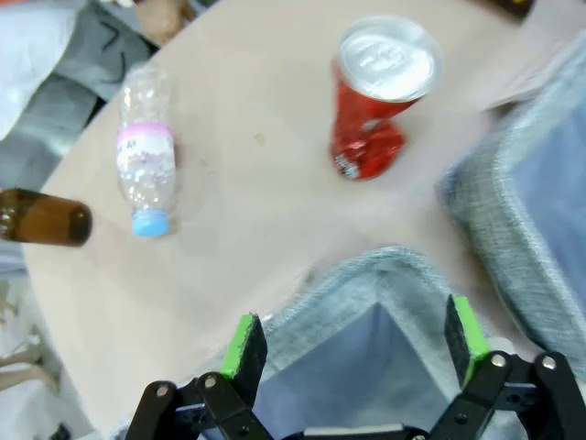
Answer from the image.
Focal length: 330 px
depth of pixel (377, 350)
approximately 23.8 cm
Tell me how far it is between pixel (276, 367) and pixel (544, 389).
approximately 21.5 cm
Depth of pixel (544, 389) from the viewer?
approximately 7.3 cm
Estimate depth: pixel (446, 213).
approximately 24.4 cm
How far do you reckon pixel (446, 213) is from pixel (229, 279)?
approximately 19.0 cm
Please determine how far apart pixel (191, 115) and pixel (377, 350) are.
approximately 27.7 cm
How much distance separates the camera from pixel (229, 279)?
approximately 28.4 cm
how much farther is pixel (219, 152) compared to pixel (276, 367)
approximately 4.4 cm
